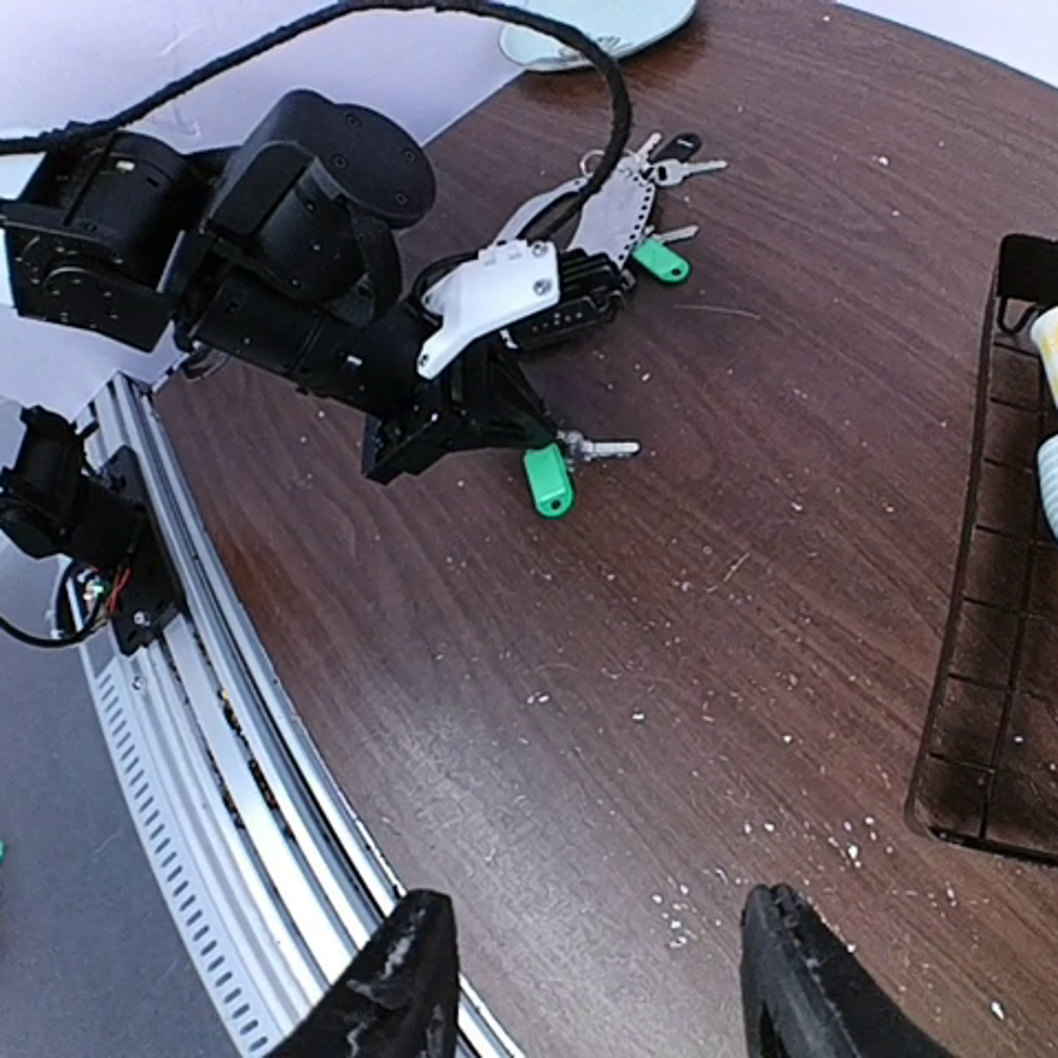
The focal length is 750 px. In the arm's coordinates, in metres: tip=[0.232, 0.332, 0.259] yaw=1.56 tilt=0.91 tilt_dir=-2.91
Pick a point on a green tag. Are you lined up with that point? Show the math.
Green tag: pixel (547, 474)
Spot straight below the gripper: (760, 879)
Error right in the image ≈ -0.095 m
Error up in the image ≈ 0.219 m
Image right, in the arm's axes = (cos(yaw), sin(yaw)) = (cos(1.56), sin(1.56)) = (0.011, 1.000)
Image up, in the arm's axes = (-sin(yaw), cos(yaw)) = (-1.000, 0.011)
Move = error right * image right + error up * image up = -0.095 * (0.011, 1.000) + 0.219 * (-1.000, 0.011) = (-0.220, -0.093) m
New position = tip + move = (0.232, 0.332) + (-0.220, -0.093) = (0.012, 0.239) m
Length of the move = sqrt((-0.220)^2 + (-0.093)^2) = 0.239 m
Lined up (within 0.02 m)? 0.239 >= 0.02, so no
